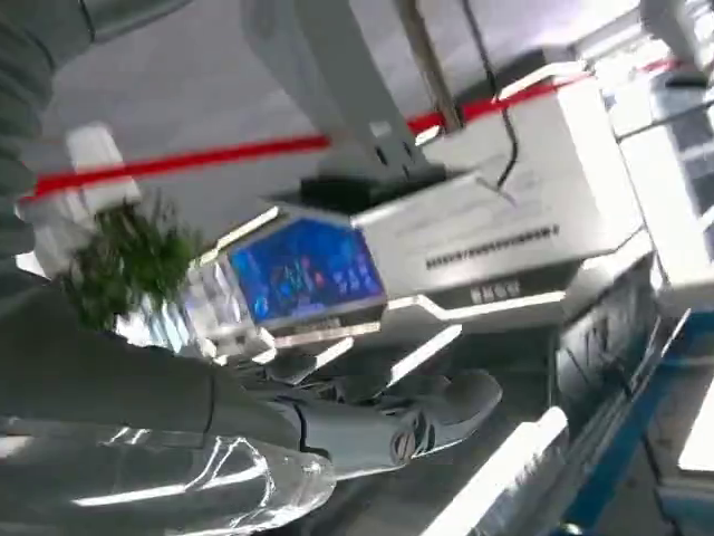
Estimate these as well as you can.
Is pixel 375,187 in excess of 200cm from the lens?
No
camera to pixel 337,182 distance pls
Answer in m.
1.186
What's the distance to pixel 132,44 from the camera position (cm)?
180.2
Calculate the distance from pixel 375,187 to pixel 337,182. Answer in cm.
12.2
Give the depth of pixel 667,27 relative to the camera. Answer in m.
2.710
